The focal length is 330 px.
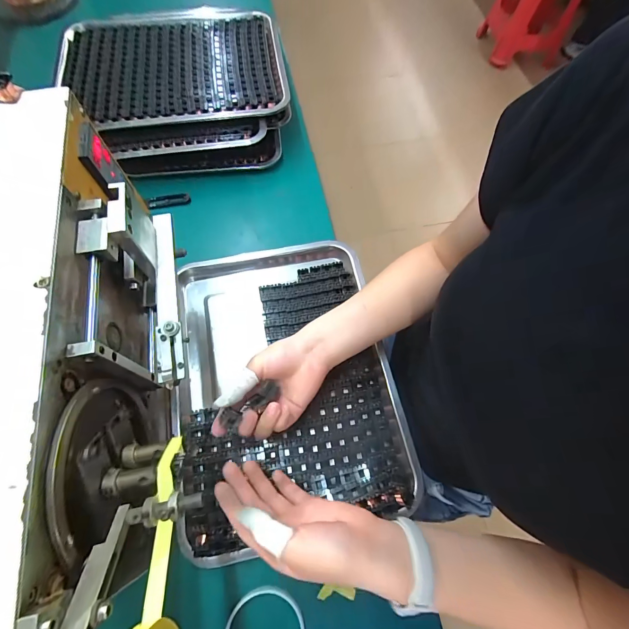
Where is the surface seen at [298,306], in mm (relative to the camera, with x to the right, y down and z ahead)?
(-23, -12, 492)

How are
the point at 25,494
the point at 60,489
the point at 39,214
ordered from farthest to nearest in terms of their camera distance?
the point at 39,214, the point at 60,489, the point at 25,494

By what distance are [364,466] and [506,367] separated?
0.206 meters

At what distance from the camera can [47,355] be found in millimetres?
231

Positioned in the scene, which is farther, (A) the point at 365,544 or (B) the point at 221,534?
(B) the point at 221,534

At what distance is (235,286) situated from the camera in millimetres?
519

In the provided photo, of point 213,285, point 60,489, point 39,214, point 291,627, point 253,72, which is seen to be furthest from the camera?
point 253,72

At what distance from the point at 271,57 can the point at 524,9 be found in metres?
1.573

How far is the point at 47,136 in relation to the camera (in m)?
0.301

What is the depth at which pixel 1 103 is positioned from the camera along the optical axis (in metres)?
0.314

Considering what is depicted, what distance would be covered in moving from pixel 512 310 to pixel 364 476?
252 mm

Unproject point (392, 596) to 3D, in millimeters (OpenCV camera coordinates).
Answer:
(62, 225, 266)

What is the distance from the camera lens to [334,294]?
1.638 ft

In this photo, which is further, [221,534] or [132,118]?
[132,118]

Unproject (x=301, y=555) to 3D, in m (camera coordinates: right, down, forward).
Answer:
(-0.011, 0.188, 0.261)

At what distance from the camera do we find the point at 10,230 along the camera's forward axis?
10.23 inches

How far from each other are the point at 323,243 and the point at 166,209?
28.1cm

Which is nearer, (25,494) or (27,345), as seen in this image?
(25,494)

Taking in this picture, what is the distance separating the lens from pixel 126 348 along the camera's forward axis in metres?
0.352

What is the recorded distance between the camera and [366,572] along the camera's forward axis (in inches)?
10.31

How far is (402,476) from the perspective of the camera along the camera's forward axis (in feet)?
1.337

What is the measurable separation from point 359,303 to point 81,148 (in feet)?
1.062

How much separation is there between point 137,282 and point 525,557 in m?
0.460
